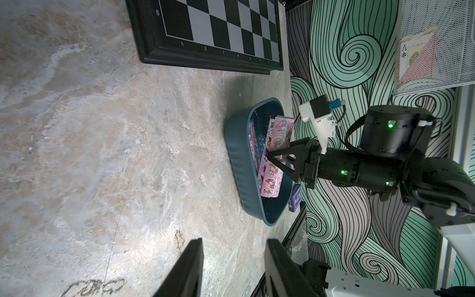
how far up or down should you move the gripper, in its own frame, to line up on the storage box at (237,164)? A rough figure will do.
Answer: The gripper should go 8cm down.
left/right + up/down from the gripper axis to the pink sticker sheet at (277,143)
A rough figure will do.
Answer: It's 10cm right and 7cm down.
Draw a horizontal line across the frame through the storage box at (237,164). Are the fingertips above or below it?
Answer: The fingertips appear below the storage box at (237,164) in the frame.
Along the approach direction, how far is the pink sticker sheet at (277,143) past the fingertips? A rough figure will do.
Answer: 28cm.
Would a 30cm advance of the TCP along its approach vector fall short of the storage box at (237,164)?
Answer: no
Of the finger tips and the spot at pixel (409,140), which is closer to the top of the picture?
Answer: The spot at pixel (409,140) is closer to the top edge than the finger tips.
